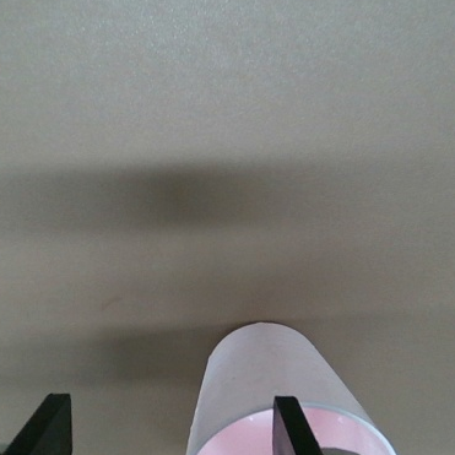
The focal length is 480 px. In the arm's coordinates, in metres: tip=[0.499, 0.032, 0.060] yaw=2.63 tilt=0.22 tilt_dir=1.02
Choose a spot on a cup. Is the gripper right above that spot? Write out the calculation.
Cup: at (261, 395)
Going straight down, the gripper lands at: (180, 325)
Error right in the image ~ 0.030 m
Error up in the image ~ 0.010 m (measured in the arm's xy plane; from this camera angle, the point appears below the landing spot)
Image right, in the arm's axes = (cos(yaw), sin(yaw)) = (cos(2.63), sin(2.63)) = (-0.872, 0.490)
Image up, in the arm's axes = (-sin(yaw), cos(yaw)) = (-0.490, -0.872)
Move = error right * image right + error up * image up = 0.030 * (-0.872, 0.490) + 0.010 * (-0.490, -0.872) = (-0.031, 0.006) m
Goal = tip + move = (0.499, 0.032) + (-0.031, 0.006) = (0.468, 0.038) m
Length of the move = sqrt((-0.031)**2 + 0.006**2) = 0.032 m
Lined up (within 0.02 m)? 0.032 >= 0.02, so no
